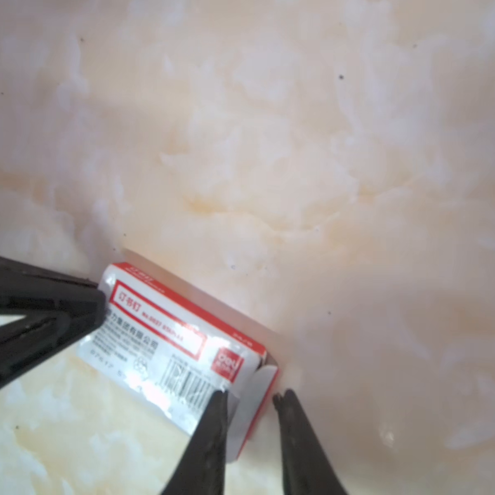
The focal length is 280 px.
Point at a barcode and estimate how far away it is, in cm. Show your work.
Position in the image: (181, 382)
Endpoints: (177, 398), (195, 371)
Size in pixels = √((195 - 177)² + (398 - 371)²) = 32 px
Actual size ≈ 1.3 cm
Depth = focal length · actual size / size in pixels = 280 · 1.3 / 32 = 11.4 cm
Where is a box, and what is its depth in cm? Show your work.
Position in the image: (164, 347)
Endpoints: (107, 299), (260, 408)
Size in pixels = √((260 - 107)² + (408 - 299)²) = 188 px
Actual size ≈ 7.1 cm
Depth = focal length · actual size / size in pixels = 280 · 7.1 / 188 = 10.6 cm
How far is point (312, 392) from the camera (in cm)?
10.5
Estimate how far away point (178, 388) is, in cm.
10.6
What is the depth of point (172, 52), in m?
0.11
